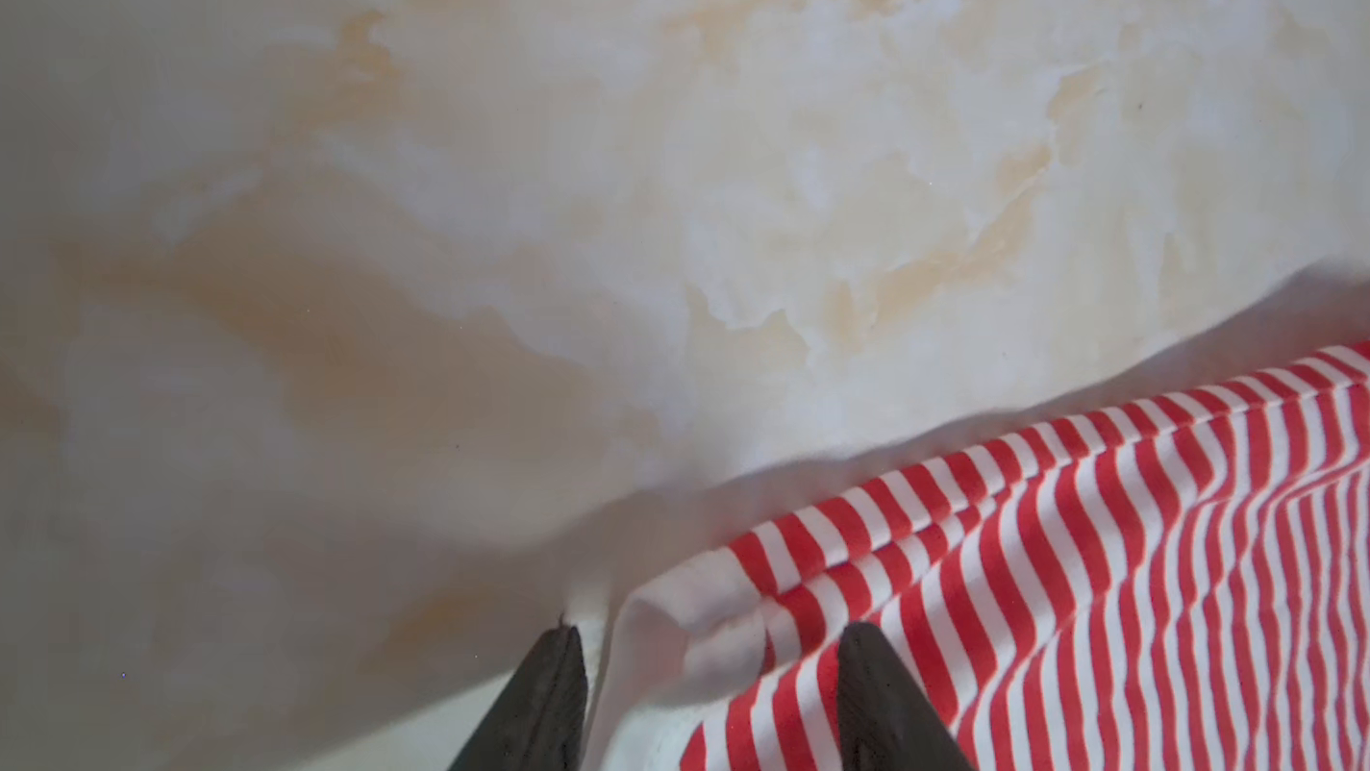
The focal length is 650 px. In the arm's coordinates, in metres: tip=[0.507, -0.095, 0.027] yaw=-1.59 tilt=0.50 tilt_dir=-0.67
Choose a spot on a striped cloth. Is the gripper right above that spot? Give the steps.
Striped cloth: at (1248, 609)
Going straight down, the gripper lands at: (669, 630)
Error right in the picture ≈ 0.158 m
Error up in the picture ≈ -0.028 m, after correcting for the viewing angle (in raw pixels, the point is above the landing spot)
Picture right, in the arm's axes = (cos(yaw), sin(yaw)) = (cos(-1.59), sin(-1.59)) = (-0.019, -1.000)
Picture up, in the arm's axes = (-sin(yaw), cos(yaw)) = (1.000, -0.019)
Move = error right * picture right + error up * picture up = 0.158 * (-0.019, -1.000) + (-0.028) * (1.000, -0.019) = (-0.031, -0.157) m
New position = tip + move = (0.507, -0.095) + (-0.031, -0.157) = (0.476, -0.252) m
Distance to move = sqrt((-0.031)^2 + (-0.157)^2) = 0.160 m
Lined up (within 0.02 m)? 0.160 >= 0.02, so no
